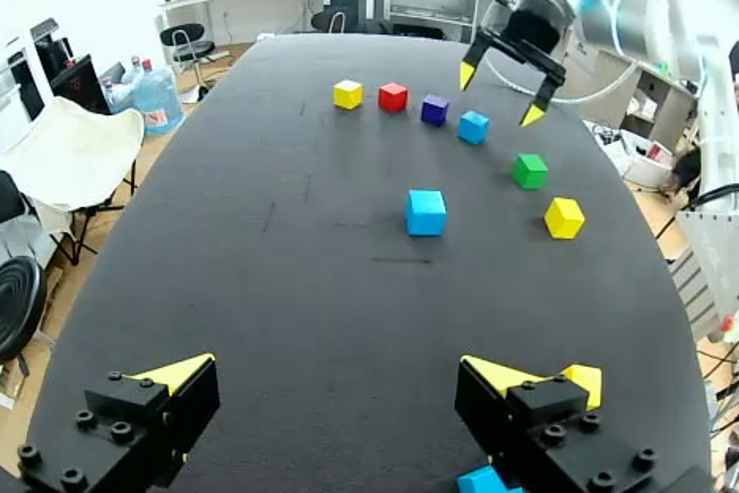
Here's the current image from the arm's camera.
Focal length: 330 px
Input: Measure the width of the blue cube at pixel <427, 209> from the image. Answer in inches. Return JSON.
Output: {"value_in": 1.4}
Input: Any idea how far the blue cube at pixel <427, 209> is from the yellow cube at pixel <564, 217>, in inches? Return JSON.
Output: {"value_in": 5.9}
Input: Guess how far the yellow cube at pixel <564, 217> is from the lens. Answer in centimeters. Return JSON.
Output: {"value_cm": 27.5}
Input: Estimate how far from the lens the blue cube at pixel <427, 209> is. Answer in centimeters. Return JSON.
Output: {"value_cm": 28.3}
